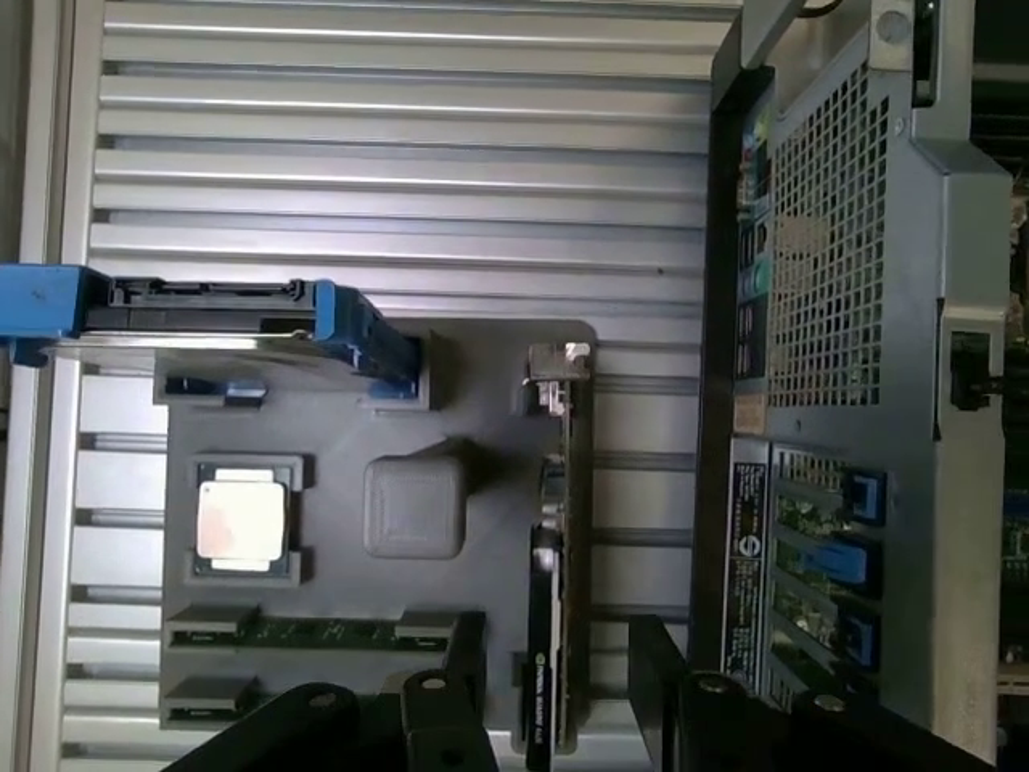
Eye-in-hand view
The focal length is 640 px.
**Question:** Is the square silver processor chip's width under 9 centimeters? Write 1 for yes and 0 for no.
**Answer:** 1

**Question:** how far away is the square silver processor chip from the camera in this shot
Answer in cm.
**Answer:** 30.7

